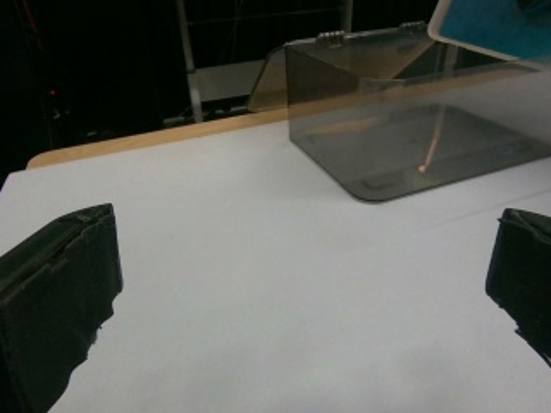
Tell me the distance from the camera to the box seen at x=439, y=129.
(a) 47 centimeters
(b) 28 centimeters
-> (b) 28 centimeters
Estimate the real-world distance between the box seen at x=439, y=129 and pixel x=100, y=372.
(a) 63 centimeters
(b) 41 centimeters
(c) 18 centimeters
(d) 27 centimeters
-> (d) 27 centimeters
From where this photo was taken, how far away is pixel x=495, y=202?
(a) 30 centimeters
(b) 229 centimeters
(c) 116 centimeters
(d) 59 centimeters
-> (a) 30 centimeters
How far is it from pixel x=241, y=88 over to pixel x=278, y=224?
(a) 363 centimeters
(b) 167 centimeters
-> (b) 167 centimeters
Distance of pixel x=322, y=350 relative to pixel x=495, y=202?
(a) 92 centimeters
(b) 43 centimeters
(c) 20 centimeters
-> (c) 20 centimeters
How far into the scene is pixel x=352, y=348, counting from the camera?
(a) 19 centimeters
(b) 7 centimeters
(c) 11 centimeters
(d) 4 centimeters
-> (a) 19 centimeters
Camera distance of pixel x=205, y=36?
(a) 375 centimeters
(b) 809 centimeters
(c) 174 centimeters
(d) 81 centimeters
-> (c) 174 centimeters
